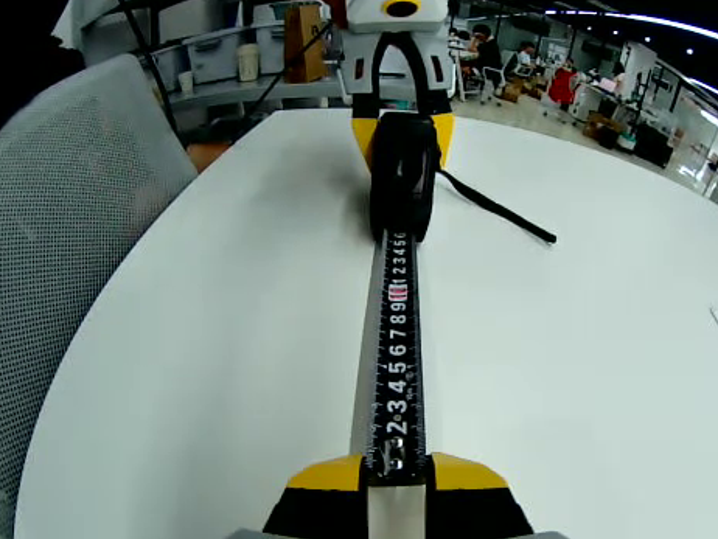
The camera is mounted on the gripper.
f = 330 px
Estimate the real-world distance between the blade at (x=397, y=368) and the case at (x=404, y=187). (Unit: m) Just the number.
0.127
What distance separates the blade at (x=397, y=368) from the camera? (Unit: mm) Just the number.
150
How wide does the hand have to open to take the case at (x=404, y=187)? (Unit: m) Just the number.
0.045
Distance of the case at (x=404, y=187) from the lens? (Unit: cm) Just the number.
21.4
